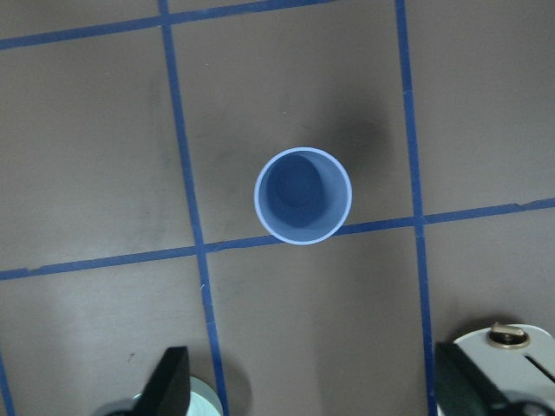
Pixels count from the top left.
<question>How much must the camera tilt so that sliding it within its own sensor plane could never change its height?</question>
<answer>approx. 8 deg</answer>
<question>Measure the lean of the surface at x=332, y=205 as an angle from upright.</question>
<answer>approx. 5 deg</answer>
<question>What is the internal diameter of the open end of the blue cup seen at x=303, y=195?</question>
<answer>approx. 7.3 cm</answer>
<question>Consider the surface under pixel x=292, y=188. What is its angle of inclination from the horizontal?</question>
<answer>approx. 0 deg</answer>
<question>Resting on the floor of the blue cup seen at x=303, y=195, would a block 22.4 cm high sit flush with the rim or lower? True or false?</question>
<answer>false</answer>
